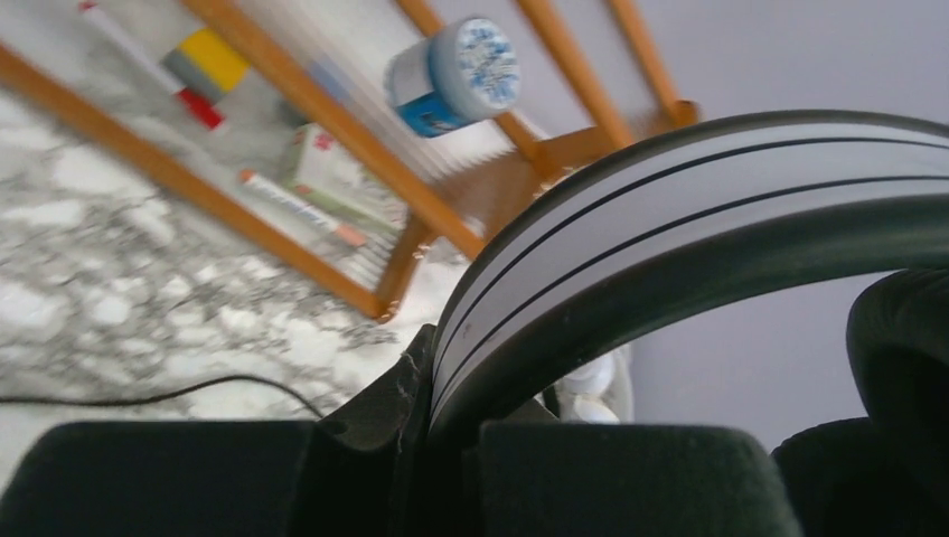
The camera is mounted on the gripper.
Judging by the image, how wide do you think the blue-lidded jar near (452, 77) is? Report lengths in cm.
approx. 5.9 centimetres
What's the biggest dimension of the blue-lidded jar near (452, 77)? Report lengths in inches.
approx. 3.8 inches
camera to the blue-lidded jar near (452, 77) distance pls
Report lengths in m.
approx. 0.311 metres
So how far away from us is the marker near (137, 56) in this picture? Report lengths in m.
approx. 0.351 metres
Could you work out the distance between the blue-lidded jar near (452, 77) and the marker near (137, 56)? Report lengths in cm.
approx. 23.9 centimetres
